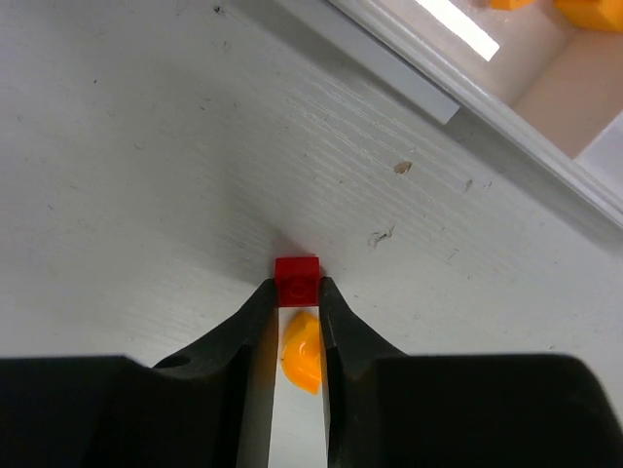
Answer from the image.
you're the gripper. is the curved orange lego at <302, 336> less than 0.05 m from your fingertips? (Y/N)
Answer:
Y
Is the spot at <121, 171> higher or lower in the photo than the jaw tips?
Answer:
higher
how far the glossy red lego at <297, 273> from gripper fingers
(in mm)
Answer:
about 10 mm
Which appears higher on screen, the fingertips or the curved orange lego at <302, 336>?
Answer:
the fingertips
